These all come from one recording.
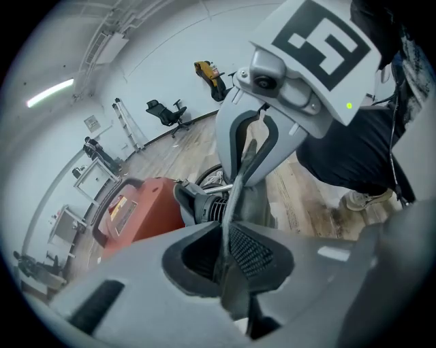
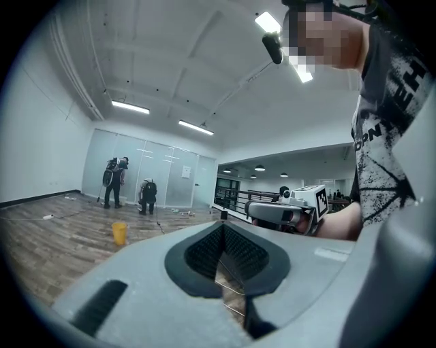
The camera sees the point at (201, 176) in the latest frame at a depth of 456.3 centimetres.
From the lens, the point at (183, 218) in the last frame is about 284.4 centimetres away.
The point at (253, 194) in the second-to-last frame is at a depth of 14.2 centimetres.
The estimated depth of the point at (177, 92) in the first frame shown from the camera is 205.7 centimetres.
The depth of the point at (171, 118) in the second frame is 382.5 centimetres.
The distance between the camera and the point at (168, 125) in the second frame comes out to 377.0 centimetres.
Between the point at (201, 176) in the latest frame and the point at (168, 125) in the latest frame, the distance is 263.5 centimetres.
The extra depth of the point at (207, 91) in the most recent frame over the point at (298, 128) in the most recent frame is 47.6 centimetres.
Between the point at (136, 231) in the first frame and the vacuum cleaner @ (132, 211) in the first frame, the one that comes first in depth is the point at (136, 231) in the first frame.
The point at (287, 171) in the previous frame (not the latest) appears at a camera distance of 59.6 centimetres.
